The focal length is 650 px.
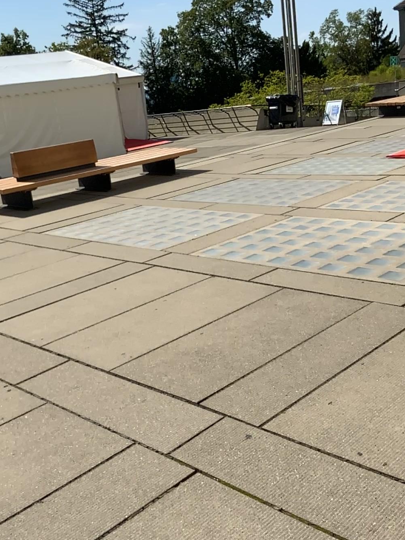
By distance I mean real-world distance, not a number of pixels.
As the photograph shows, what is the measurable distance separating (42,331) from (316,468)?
2.57 meters

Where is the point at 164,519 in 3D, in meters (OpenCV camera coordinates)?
(-0.14, 0.94, 2.42)

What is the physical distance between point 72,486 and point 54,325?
213 cm

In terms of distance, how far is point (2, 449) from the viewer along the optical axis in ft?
10.0

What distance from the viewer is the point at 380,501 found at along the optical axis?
2366mm

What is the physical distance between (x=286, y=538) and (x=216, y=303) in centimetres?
257

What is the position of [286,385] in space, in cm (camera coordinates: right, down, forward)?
(43, 60, 333)

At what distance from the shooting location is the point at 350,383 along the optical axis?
3287mm

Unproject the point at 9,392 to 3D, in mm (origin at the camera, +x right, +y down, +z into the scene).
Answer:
(-1100, 694, 3684)

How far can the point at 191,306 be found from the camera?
471 cm

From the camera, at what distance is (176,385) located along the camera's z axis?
347 cm

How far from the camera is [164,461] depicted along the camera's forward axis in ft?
9.16

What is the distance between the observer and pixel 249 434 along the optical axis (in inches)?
115

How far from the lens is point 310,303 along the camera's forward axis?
4.48 metres

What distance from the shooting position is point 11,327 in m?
4.73
